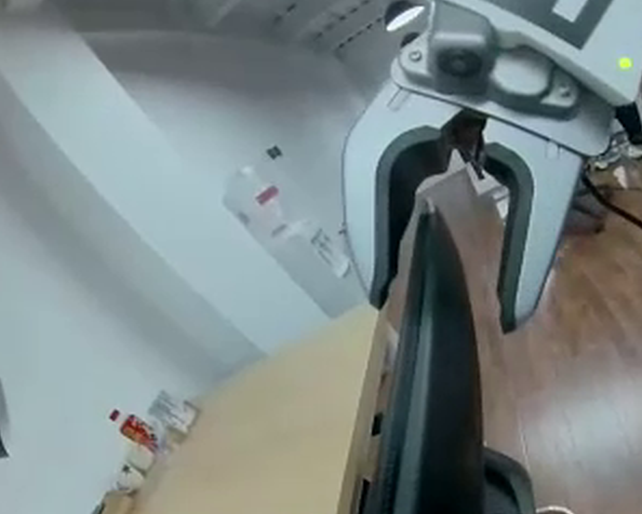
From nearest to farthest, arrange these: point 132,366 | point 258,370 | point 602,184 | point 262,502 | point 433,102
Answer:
point 433,102 → point 262,502 → point 258,370 → point 132,366 → point 602,184

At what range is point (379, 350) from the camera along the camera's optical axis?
57.0 cm

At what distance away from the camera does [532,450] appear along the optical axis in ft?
2.570

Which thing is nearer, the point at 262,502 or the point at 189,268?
the point at 262,502

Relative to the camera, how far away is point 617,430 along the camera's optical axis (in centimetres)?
61.9

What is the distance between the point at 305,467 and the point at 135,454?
878 mm

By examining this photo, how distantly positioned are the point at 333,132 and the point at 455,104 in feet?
14.548

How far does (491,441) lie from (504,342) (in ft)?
1.700

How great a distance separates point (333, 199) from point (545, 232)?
11.041 feet

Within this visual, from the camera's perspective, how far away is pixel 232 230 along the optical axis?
5.714ft

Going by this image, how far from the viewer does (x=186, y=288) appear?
1345 millimetres

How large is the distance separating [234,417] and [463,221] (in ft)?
8.484

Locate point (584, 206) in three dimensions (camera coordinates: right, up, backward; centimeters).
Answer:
(146.9, 39.9, -154.1)

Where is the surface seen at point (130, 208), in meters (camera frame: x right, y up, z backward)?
(-0.746, 0.217, -1.311)

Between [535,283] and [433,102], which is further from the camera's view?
[433,102]

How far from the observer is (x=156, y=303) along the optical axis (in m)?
1.417

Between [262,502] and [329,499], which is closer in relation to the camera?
[329,499]

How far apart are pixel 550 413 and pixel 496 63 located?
1.186 m

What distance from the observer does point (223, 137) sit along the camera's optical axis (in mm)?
2506

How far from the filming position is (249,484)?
48.5 centimetres

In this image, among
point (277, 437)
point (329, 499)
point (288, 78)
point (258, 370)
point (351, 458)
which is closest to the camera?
point (329, 499)

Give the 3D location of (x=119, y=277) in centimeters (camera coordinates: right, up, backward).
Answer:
(-85.5, -4.6, -138.0)

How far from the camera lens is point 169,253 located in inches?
53.00
